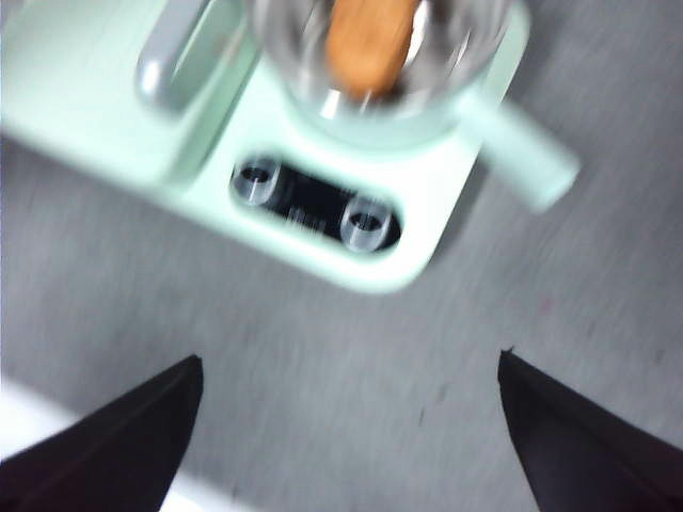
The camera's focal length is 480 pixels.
Input: Would the orange-brown potato have to move left to line up with the gripper? Return a boolean.
Output: true
Input: are my fingertips right of the small mint-green cylindrical steamer pot at (x=438, y=96)? Return a boolean.
Output: false
Input: As seen in this image, should the gripper go up or down to move away from the orange-brown potato?
Output: down
